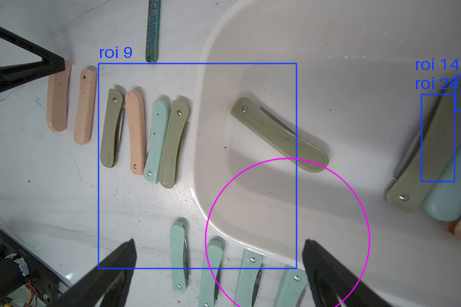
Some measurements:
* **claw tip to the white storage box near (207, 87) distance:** 0.106 metres
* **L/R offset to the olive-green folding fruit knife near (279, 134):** Right by 0.058 metres
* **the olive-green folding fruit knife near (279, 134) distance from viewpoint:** 0.169 metres
